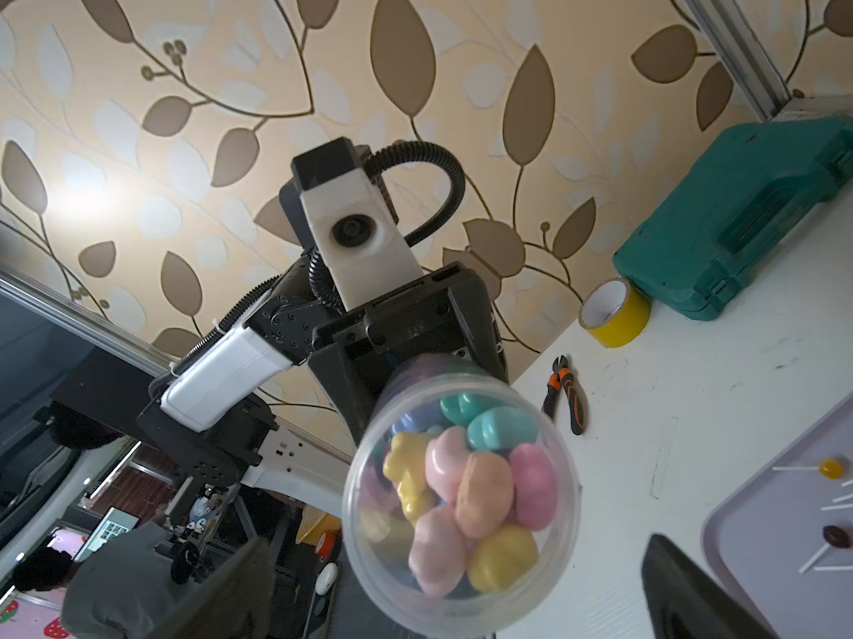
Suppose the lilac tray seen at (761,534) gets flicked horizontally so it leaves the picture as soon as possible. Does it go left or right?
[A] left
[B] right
B
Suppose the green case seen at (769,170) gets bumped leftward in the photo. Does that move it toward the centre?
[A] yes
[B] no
A
